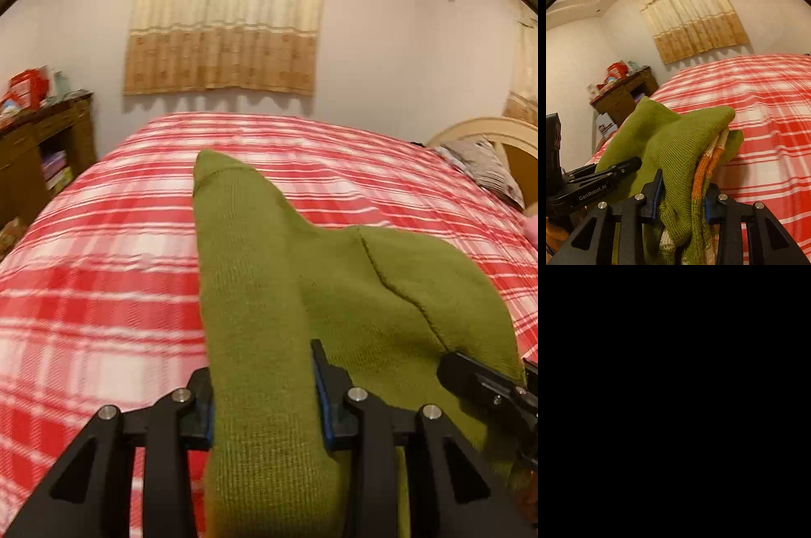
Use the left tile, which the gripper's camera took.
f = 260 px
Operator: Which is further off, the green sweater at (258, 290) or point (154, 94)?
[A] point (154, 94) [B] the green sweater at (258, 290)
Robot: [A] point (154, 94)
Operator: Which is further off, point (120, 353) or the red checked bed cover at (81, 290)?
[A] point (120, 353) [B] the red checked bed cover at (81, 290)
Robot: [B] the red checked bed cover at (81, 290)
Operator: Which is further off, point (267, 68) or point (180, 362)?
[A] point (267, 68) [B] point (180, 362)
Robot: [A] point (267, 68)
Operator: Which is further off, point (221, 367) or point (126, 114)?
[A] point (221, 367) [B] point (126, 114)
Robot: [B] point (126, 114)
